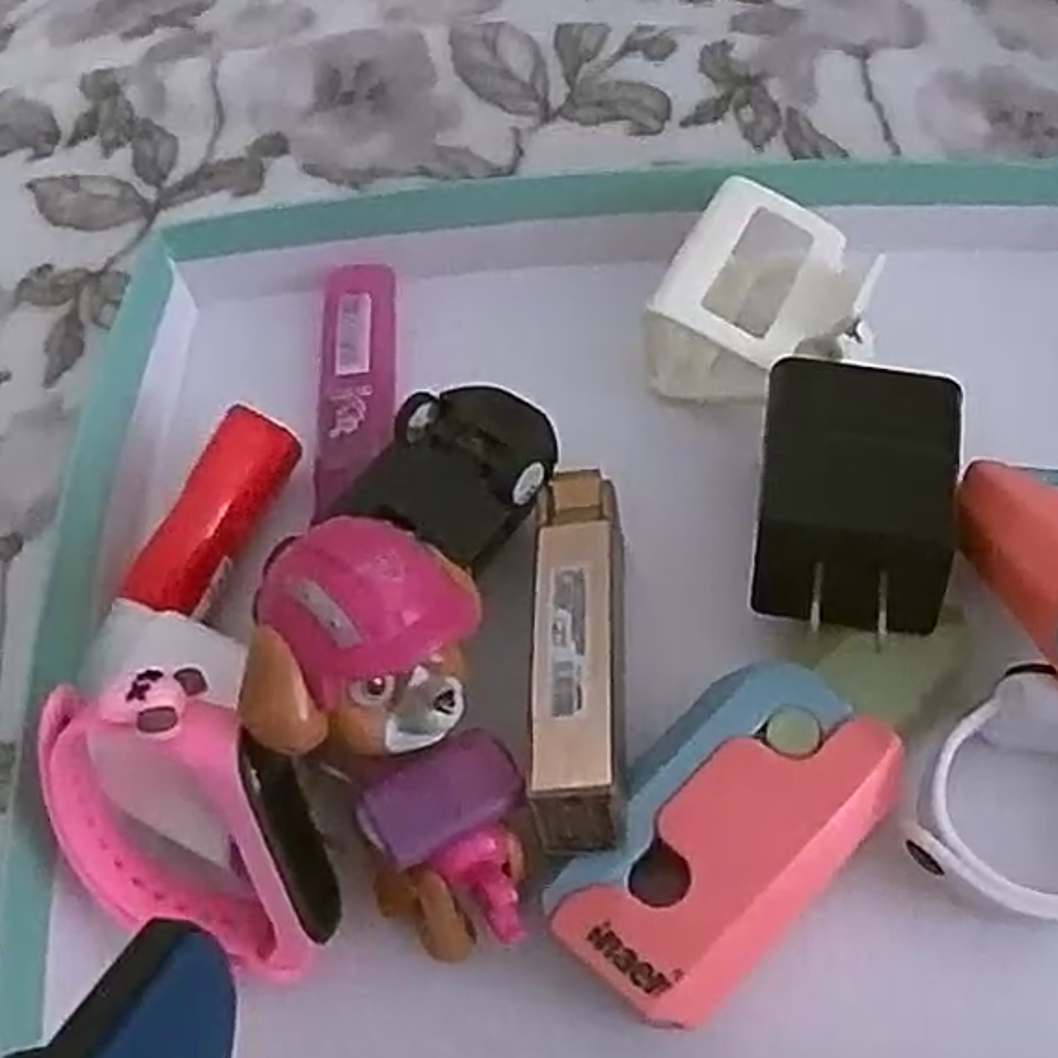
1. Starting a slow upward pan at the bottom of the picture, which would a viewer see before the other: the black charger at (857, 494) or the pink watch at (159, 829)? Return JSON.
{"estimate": "the pink watch"}
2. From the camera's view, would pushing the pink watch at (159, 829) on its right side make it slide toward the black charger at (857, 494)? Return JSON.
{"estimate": "no"}
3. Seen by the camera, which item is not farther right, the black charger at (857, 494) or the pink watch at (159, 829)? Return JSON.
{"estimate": "the pink watch"}
